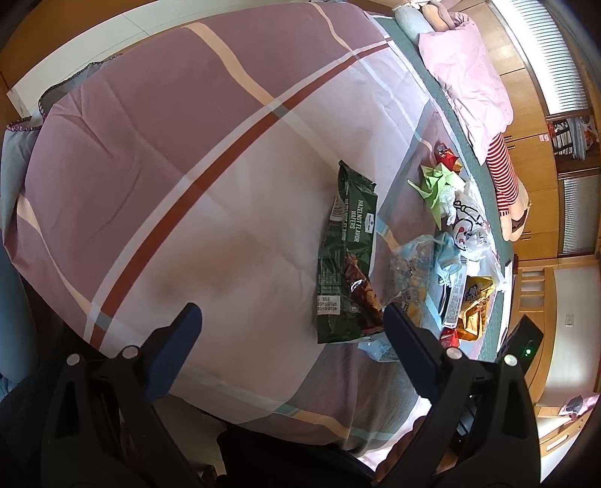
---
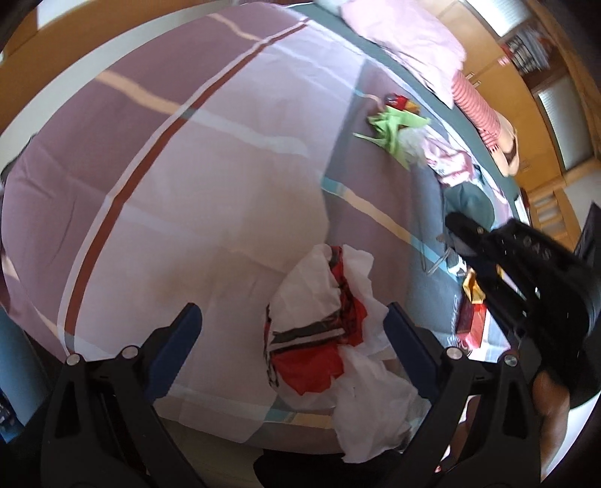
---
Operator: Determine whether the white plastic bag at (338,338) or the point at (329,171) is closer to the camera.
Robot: white plastic bag at (338,338)
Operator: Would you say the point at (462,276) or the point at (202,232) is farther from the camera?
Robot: point at (462,276)
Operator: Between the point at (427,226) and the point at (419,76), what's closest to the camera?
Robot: point at (427,226)
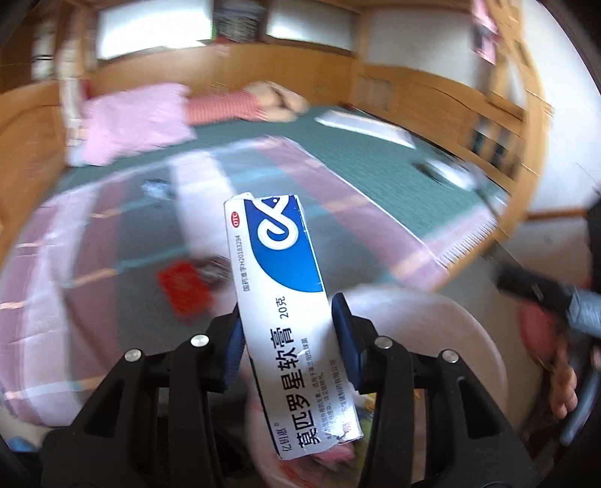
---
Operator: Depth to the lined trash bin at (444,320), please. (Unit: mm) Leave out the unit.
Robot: 218
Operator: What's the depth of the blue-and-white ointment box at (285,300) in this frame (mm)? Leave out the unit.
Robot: 95
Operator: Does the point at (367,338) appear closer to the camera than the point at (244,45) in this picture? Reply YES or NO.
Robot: YES
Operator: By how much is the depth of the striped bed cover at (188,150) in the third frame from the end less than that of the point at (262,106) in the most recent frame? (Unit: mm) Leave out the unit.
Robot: 901
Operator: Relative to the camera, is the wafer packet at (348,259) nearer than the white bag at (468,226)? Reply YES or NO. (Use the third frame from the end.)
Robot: YES
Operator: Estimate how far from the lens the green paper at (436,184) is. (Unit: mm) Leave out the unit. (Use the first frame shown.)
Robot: 252
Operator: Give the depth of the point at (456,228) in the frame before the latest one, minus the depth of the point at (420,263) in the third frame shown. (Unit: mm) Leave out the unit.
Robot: -252
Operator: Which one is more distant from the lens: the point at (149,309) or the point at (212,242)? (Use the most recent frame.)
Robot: point at (212,242)
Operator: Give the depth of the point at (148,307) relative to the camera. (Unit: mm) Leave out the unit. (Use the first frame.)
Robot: 113
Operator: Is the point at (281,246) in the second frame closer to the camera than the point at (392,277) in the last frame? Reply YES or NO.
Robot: YES
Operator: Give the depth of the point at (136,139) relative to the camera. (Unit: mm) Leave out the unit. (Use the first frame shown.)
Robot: 108
